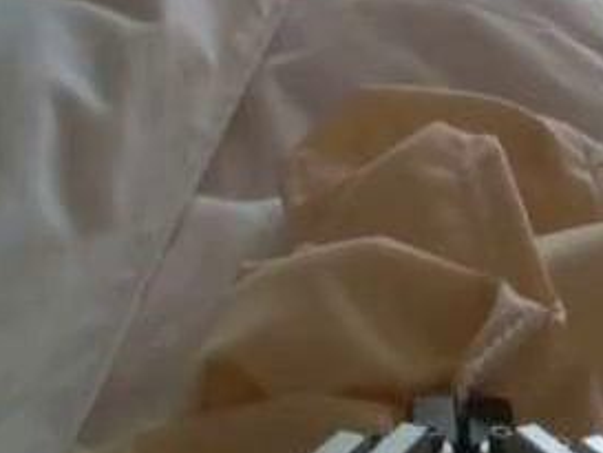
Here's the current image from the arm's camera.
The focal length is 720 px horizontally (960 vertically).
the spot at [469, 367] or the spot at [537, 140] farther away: the spot at [537, 140]
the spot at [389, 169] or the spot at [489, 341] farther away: the spot at [389, 169]
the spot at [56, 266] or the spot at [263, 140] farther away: the spot at [263, 140]
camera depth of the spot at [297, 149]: 12.4 inches
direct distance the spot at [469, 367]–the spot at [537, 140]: 4.6 inches
